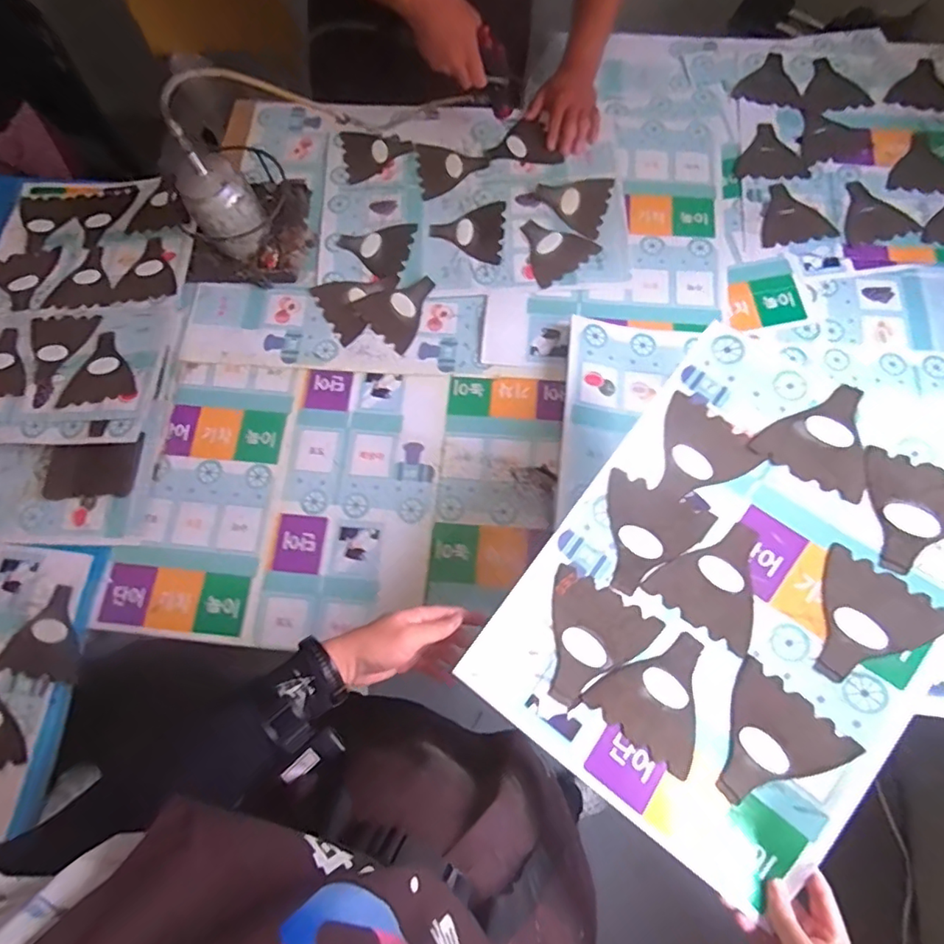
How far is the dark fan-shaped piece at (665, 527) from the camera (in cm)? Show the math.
Endpoints: (623, 471), (624, 593)
Actual size ≈ 13.2 cm
Apparent size = √((624 - 623)² + (593 - 471)²) = 122 px
Focal length ≈ 560 px
Distance = focal length · actual size / apparent size = 560 · 13.2 / 122 = 60.6 cm
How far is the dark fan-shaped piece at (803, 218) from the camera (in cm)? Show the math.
Endpoints: (760, 233), (839, 233)
Actual size ≈ 12.6 cm
Apparent size = 839 - 760 = 79 px
Distance = focal length · actual size / apparent size = 560 · 12.6 / 79 = 89.3 cm
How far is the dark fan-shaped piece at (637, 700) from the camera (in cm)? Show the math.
Endpoints: (681, 633), (680, 780)
Actual size ≈ 14.8 cm
Apparent size = √((681 - 680)² + (780 - 633)²) = 147 px
Distance = focal length · actual size / apparent size = 560 · 14.8 / 147 = 56.4 cm
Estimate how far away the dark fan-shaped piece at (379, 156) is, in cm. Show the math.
Endpoints: (341, 148), (413, 148)
Actual size ≈ 12.6 cm
Apparent size = 413 - 341 = 72 px
Distance = focal length · actual size / apparent size = 560 · 12.6 / 72 = 98.0 cm
